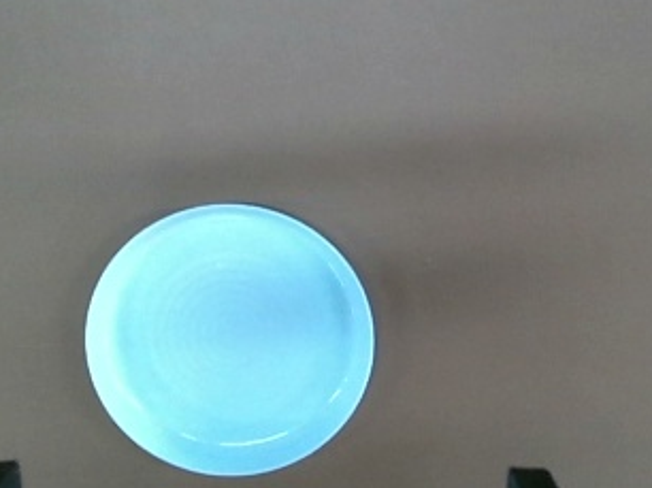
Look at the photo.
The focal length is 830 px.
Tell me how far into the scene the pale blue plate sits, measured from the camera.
around 543 mm
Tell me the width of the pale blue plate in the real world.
around 186 mm
